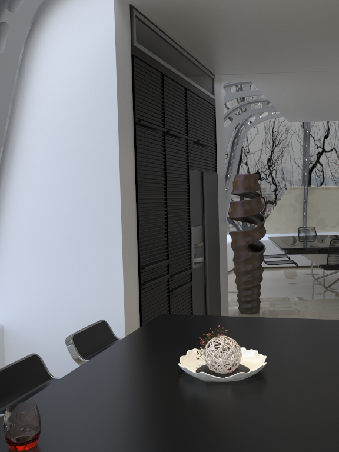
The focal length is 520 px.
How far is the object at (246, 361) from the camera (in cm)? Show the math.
Edge pixels: (178, 365), (267, 362)
Actual size: about 33.4 cm
Size in the image = sqrt((267 - 178)^2 + (365 - 362)^2) = 89 px
Distance = focal length * actual size / size in the image = 520 * 33.4 / 89 = 195.1 cm
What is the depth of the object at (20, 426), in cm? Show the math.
Edge pixels: (21, 402), (21, 450)
Actual size: about 13.1 cm
Size in the image = 450 - 402 = 48 px
Distance = focal length * actual size / size in the image = 520 * 13.1 / 48 = 141.9 cm
